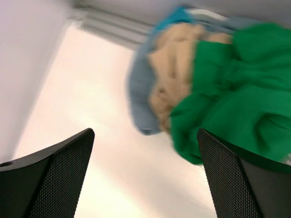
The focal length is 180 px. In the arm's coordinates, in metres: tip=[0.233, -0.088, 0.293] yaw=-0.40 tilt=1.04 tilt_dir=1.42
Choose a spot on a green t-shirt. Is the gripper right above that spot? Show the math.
Green t-shirt: pixel (236, 100)
Where the gripper would land: (182, 128)
Gap right in the picture ≈ 0.076 m
Gap up in the picture ≈ 0.034 m
Picture right, in the arm's axes = (cos(yaw), sin(yaw)) = (cos(-0.40), sin(-0.40)) = (0.921, -0.389)
Picture up, in the arm's axes = (-sin(yaw), cos(yaw)) = (0.389, 0.921)
Move = gap right * picture right + gap up * picture up = 0.076 * (0.921, -0.389) + 0.034 * (0.389, 0.921) = (0.083, 0.002) m
Target = tip + move = (0.233, -0.088) + (0.083, 0.002) = (0.316, -0.086) m
Distance to move = sqrt(0.083^2 + 0.002^2) = 0.083 m
Lined up (within 0.02 m)? 0.083 >= 0.02, so no
